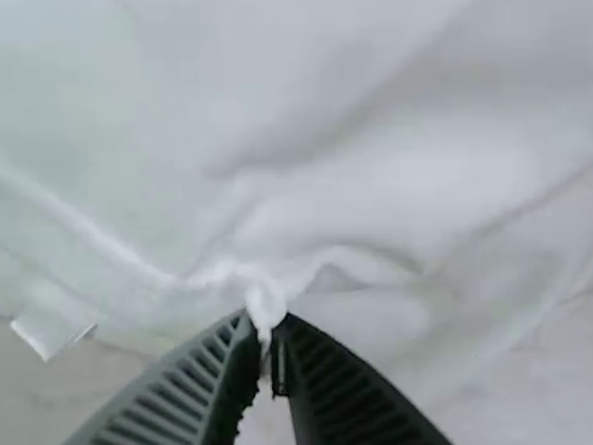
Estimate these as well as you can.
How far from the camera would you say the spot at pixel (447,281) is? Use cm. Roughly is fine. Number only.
17
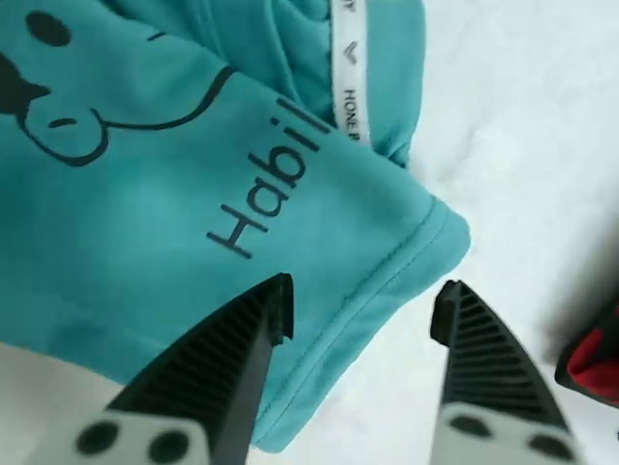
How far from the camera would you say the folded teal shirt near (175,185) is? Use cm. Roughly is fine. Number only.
16
